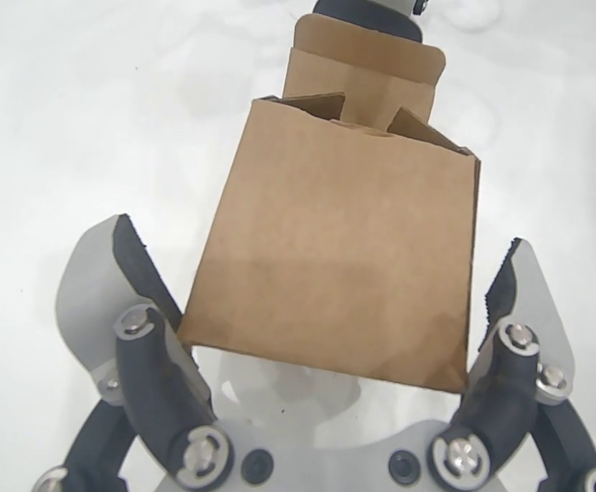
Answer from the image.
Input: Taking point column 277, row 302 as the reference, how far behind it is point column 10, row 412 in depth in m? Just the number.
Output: 0.057
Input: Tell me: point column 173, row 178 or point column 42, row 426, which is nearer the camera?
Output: point column 42, row 426
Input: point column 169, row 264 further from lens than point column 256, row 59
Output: nope
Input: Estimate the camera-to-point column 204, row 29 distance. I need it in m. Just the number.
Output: 0.224
